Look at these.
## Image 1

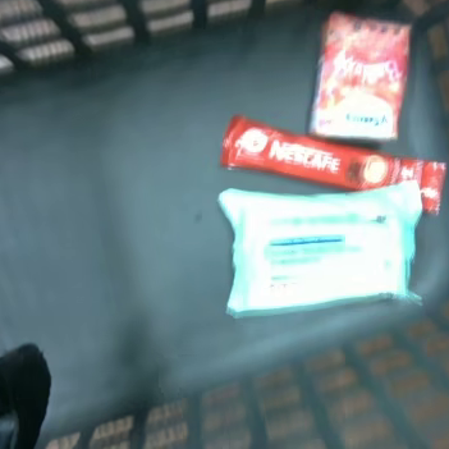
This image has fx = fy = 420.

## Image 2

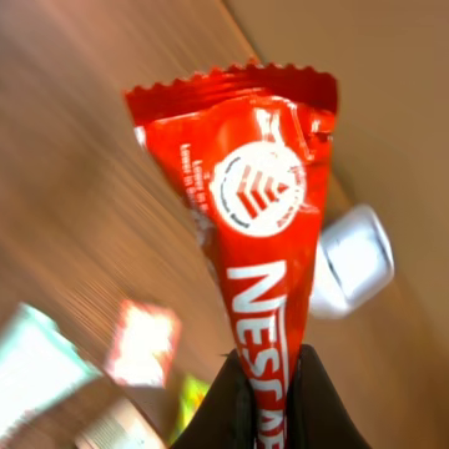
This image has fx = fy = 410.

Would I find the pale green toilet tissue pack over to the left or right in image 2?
Left
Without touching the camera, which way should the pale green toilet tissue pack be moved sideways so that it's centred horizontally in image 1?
Left
